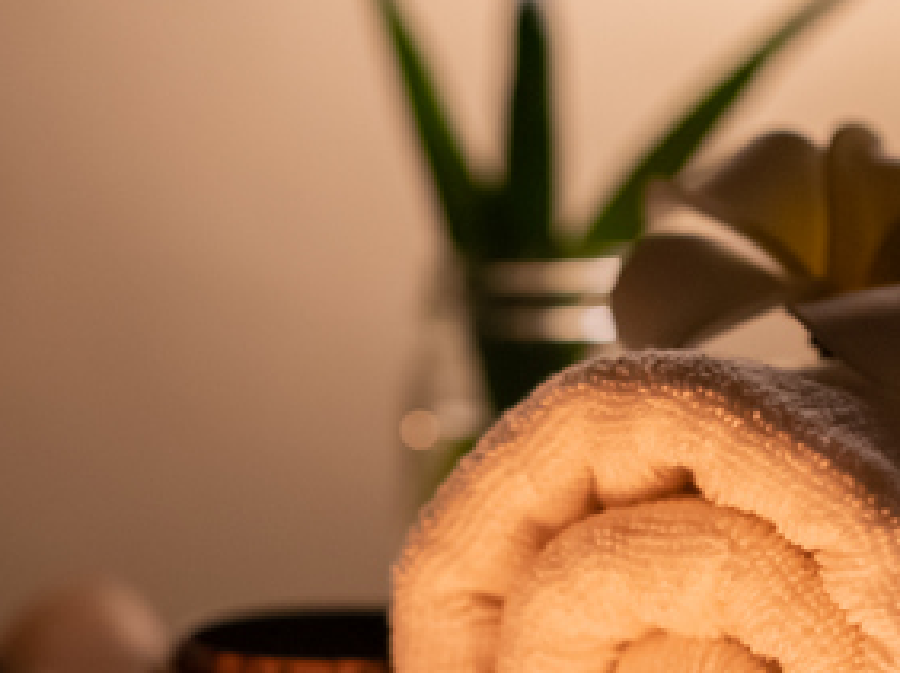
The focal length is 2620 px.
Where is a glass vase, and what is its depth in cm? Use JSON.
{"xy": [496, 352], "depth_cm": 57.1}
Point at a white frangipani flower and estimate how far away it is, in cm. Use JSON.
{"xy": [856, 253], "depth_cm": 42.0}
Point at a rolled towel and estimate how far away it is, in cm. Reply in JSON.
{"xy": [828, 613], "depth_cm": 37.1}
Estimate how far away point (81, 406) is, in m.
0.752
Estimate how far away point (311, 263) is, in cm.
74.0
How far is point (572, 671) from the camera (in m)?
0.392
